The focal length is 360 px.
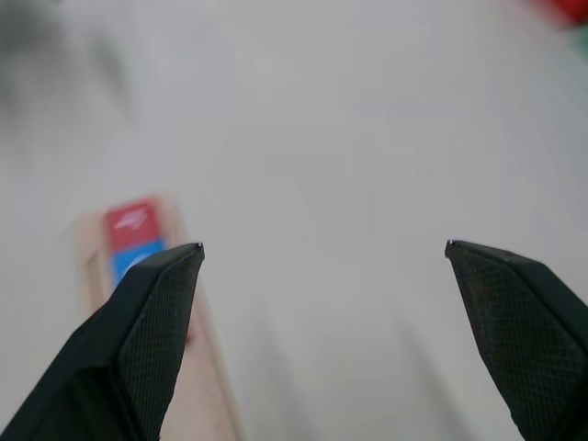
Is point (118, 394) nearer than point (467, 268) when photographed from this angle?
Yes

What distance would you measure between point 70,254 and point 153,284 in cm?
20.1

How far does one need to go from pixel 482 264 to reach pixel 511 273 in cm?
1.1

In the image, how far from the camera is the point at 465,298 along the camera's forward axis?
0.095 metres

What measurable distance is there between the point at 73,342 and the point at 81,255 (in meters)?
0.199

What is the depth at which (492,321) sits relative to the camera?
0.081 metres

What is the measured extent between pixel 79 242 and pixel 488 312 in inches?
9.52

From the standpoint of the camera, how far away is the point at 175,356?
0.080 meters

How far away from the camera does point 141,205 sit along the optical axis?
0.253 metres

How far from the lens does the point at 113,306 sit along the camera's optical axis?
2.58 inches

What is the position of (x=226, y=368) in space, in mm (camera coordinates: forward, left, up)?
(209, 36, -86)

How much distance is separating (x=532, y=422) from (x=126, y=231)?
234mm

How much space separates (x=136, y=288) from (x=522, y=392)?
78 mm

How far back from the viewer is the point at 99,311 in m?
0.066

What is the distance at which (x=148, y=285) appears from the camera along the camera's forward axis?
0.228 ft

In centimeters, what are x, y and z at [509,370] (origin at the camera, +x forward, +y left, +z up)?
(7.4, -4.6, -3.1)

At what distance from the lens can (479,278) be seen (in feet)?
0.285

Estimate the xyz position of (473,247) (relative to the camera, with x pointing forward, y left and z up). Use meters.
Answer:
(0.091, -0.047, -0.007)

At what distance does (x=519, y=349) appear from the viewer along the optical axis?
0.234 ft

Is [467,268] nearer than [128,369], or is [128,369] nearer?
[128,369]

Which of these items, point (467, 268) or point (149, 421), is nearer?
point (149, 421)
